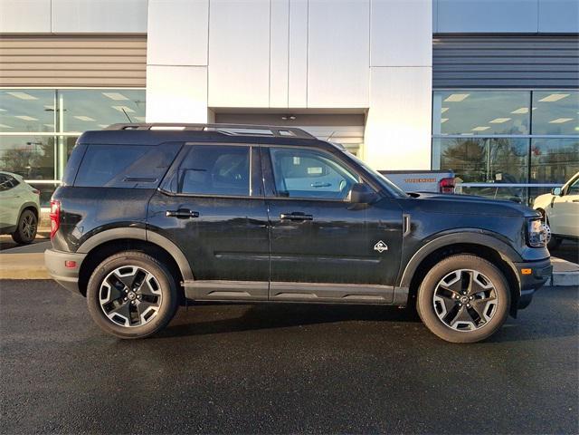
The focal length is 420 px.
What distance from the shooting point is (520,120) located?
12.2m

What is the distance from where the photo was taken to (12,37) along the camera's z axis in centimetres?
1194

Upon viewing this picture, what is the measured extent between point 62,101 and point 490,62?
40.6 feet

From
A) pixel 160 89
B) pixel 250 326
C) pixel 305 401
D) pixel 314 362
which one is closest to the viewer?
pixel 305 401

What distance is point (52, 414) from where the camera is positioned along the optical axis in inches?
109

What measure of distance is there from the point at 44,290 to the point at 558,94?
44.6ft

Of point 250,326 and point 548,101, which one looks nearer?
point 250,326

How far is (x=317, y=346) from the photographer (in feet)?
12.7

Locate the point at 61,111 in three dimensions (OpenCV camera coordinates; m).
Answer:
(-6.72, -3.13, 12.44)

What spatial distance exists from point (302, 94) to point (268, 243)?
7674mm

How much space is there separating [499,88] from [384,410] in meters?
11.8

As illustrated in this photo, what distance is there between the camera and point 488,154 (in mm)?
12281

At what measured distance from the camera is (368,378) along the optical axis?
327cm

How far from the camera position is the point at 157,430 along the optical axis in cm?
259

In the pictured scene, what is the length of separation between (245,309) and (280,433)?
242cm

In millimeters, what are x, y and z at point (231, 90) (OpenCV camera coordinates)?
(-1487, -3239, 10773)

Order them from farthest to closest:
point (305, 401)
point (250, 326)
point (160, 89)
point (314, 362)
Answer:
point (160, 89), point (250, 326), point (314, 362), point (305, 401)

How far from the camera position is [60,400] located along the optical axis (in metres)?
2.93

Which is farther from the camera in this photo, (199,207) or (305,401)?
(199,207)

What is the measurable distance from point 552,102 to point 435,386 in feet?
39.6

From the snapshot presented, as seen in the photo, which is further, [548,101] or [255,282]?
[548,101]

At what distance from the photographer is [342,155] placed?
4039 mm

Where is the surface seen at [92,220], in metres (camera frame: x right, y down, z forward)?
(-1.83, 0.03, 3.94)
